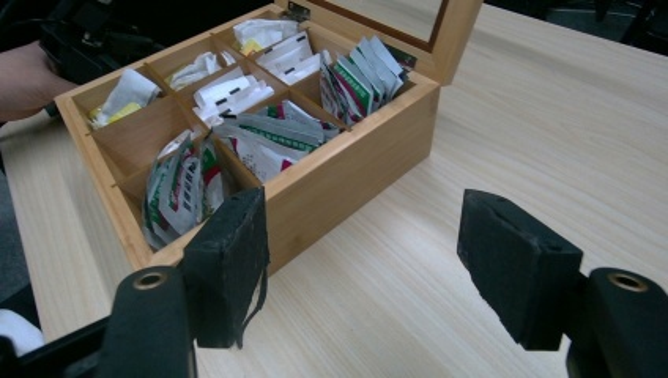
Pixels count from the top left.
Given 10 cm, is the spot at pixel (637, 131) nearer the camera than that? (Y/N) N
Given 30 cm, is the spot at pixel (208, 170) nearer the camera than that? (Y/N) Y
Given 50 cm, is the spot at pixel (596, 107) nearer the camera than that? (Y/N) Y
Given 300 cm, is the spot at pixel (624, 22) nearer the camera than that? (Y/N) Y
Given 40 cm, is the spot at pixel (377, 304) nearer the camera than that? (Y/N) Y
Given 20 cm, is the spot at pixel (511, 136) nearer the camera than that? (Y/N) N
